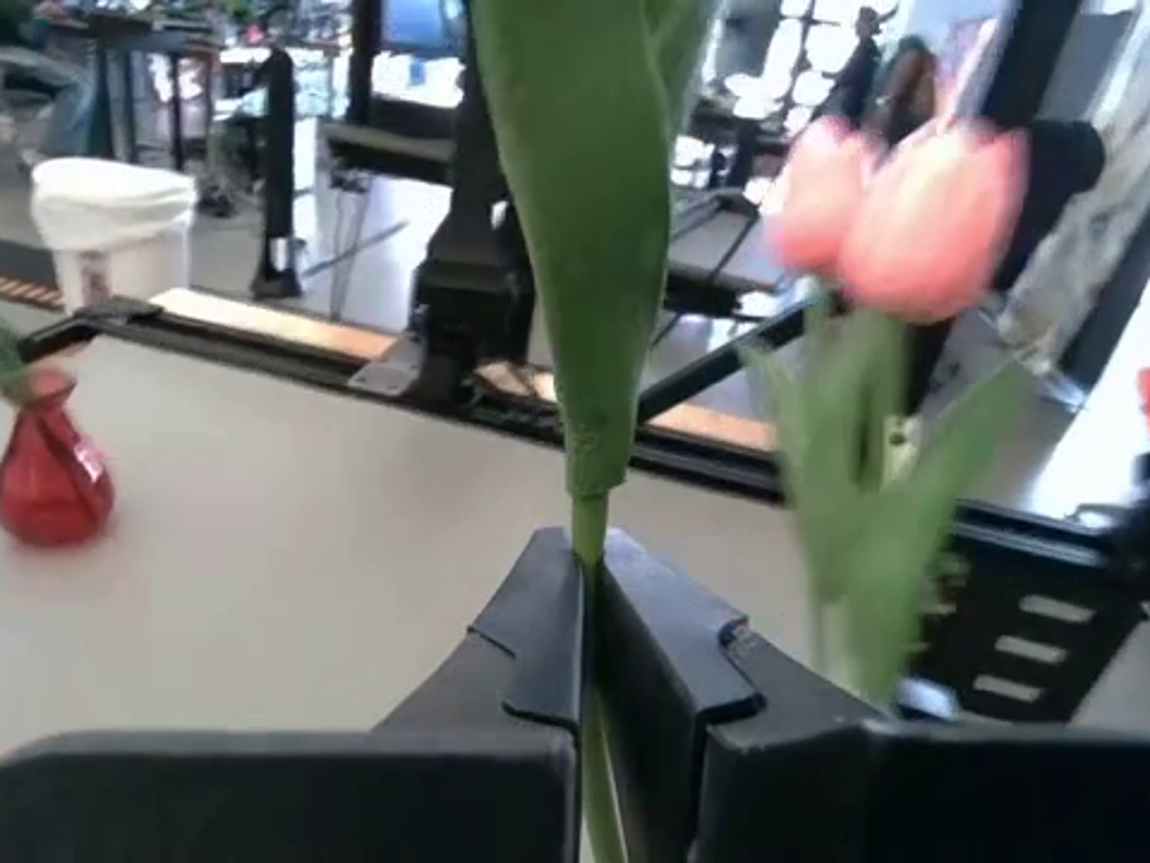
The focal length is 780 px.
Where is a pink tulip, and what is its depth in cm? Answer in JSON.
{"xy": [935, 219], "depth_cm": 18.1}
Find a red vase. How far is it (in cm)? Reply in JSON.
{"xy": [51, 495], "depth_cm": 46.9}
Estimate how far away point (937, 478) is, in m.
0.182
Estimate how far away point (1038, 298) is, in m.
3.837
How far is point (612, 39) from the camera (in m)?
0.074
